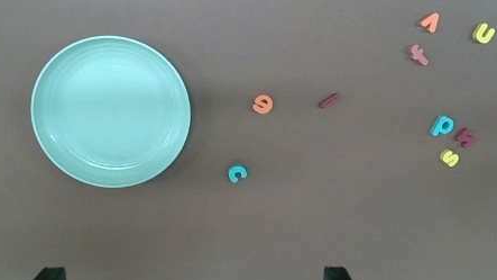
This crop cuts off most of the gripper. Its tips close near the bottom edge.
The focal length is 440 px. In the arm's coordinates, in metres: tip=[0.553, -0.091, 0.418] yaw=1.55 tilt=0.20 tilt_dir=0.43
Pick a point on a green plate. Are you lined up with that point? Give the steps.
Green plate: pixel (110, 111)
Spot straight below the gripper: (186, 73)
Offset right in the picture ≈ -0.101 m
Offset up in the picture ≈ -0.046 m
Picture right, in the arm's axes = (cos(yaw), sin(yaw)) = (cos(1.55), sin(1.55)) = (0.021, 1.000)
Picture up, in the arm's axes = (-sin(yaw), cos(yaw)) = (-1.000, 0.021)
Move = offset right × picture right + offset up × picture up = -0.101 × (0.021, 1.000) + (-0.046) × (-1.000, 0.021) = (0.044, -0.102) m
New position = tip + move = (0.553, -0.091) + (0.044, -0.102) = (0.597, -0.193) m
Distance to move = √(0.044² + (-0.102)²) = 0.111 m
Lined up (within 0.02 m)? 0.111 ≥ 0.02, so no
